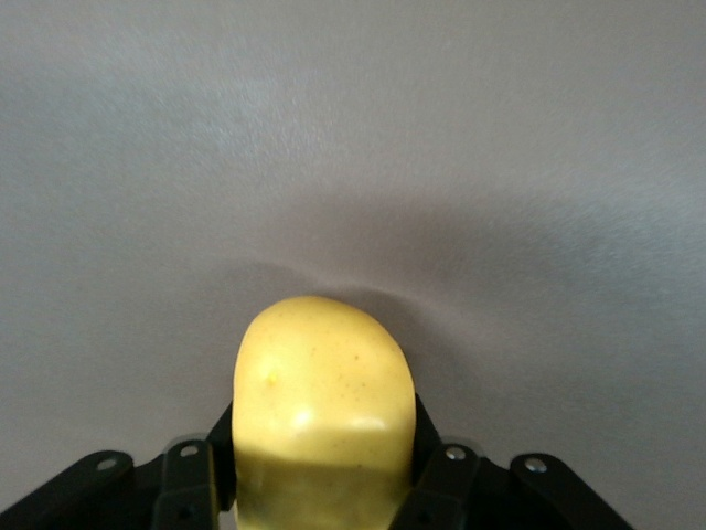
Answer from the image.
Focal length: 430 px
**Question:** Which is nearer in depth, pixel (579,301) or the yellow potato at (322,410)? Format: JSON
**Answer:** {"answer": "yellow potato at (322,410)"}

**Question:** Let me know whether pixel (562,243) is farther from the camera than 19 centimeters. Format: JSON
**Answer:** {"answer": false}

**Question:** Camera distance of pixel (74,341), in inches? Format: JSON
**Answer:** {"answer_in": 6.8}

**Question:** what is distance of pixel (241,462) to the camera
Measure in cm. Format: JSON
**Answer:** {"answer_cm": 11.4}

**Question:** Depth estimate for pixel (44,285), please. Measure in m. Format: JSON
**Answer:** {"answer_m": 0.170}

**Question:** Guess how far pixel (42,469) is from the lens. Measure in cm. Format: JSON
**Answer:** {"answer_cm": 18.6}

